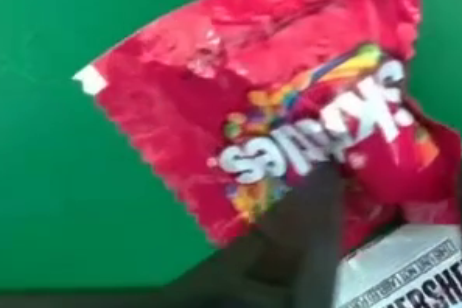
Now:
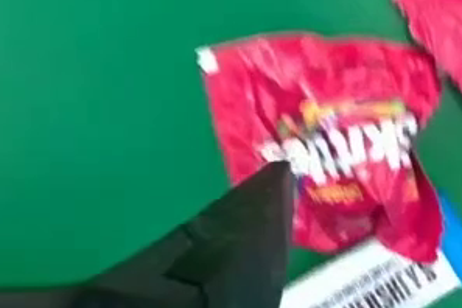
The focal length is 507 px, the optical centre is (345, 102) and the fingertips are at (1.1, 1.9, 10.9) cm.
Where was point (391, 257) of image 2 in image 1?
[440, 243]
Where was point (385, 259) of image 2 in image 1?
[432, 245]
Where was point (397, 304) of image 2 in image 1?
[452, 305]
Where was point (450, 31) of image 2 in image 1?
out of view
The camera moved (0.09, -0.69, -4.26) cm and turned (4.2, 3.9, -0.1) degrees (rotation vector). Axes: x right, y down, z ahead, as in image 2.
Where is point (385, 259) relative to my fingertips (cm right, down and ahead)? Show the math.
Same point in image 1: (432, 245)
Lens distortion: small
Without the rotation = (432, 245) rotated by (-4.2, -3.9, 0.1) degrees = (398, 285)
Disparity in y = 285 - 259 = 26 px
Pixels from centre = 285 - 102 = 183 px
Depth = (focal length · move down - pixels from centre · move ahead) / disparity = (507 · (-0.69) - 183 · (-4.26)) / 26 = (-349.83 - (-779.58)) / 26 = 429.75 / 26 = 16.5 cm
Right of the camera = (x - centre x) · depth / focal length = (385 - 345) · 16.5 / 507 = 1.3 cm
Down from the camera = (y - centre y) · depth / focal length = (259 - 102) · 16.5 / 507 = 5.1 cm
From the fingertips = (right, down, depth) - fingertips = (1.3, 5.1, 16.5) - (1.1, 1.9, 10.9) = (0.2, 3.2, 5.6) cm
If I closed now, would that point be between the fingertips? no
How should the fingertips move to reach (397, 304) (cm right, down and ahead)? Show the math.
Same point in image 1: (452, 305)
Lens distortion: small
Without the rotation = (452, 305) rotated by (-4.2, -3.9, 0.1) degrees = (419, 347)
Disparity in y = 347 - 304 = 43 px
Pixels from centre = 347 - 102 = 245 px
Depth = (focal length · move down - pixels from centre · move ahead) / disparity = (507 · (-0.69) - 245 · (-4.26)) / 43 = (-349.83 - (-1043.7)) / 43 = 693.87 / 43 = 16.1 cm
Right of the camera = (x - centre x) · depth / focal length = (397 - 345) · 16.1 / 507 = 1.7 cm
Down from the camera = (y - centre y) · depth / focal length = (304 - 102) · 16.1 / 507 = 6.4 cm
From the fingertips = (right, down, depth) - fingertips = (1.7, 6.4, 16.1) - (1.1, 1.9, 10.9) = (0.6, 4.5, 5.2) cm
If I closed now, would that point be between the fingertips? no
